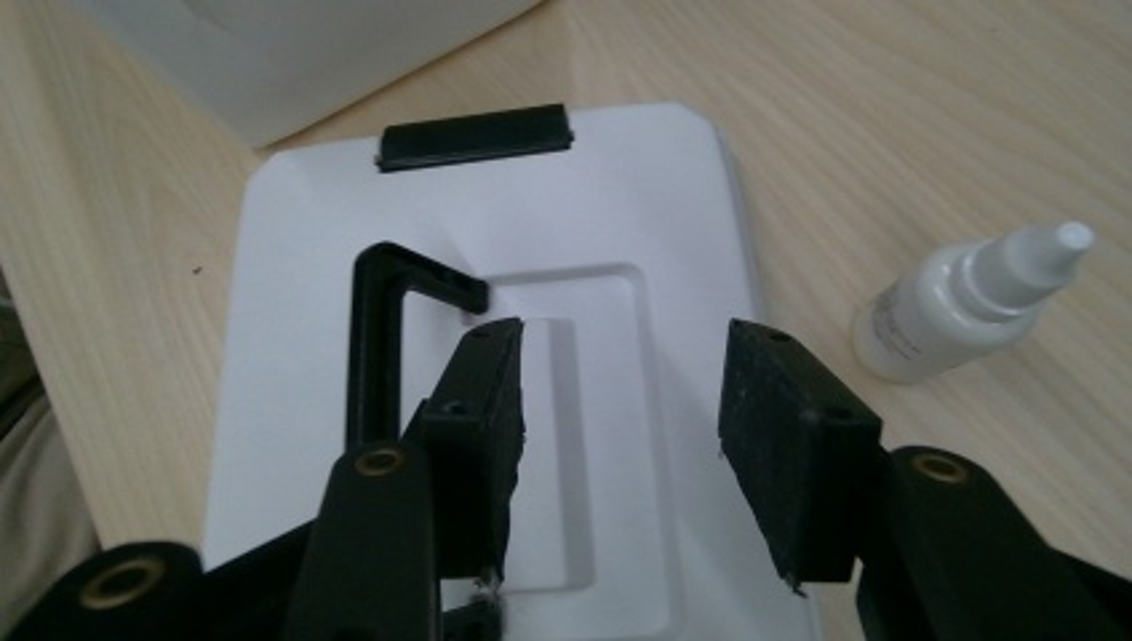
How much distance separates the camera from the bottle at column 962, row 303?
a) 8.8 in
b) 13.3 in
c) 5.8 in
c
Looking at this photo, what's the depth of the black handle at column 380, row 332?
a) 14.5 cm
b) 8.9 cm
a
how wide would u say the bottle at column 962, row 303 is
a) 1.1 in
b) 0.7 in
a
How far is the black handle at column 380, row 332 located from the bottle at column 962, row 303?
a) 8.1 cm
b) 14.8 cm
b
